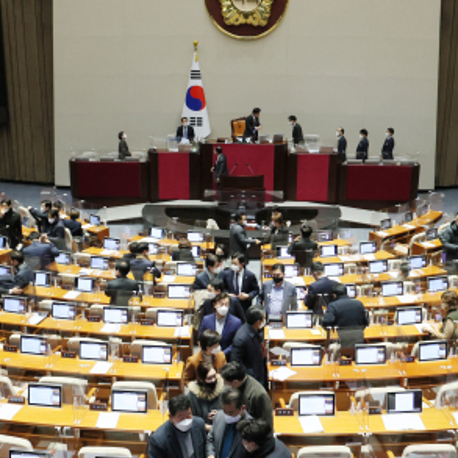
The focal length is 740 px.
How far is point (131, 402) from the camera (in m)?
7.19
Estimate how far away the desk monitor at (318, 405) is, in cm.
703.9
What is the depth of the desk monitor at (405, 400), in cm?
717.6
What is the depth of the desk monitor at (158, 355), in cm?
841.4
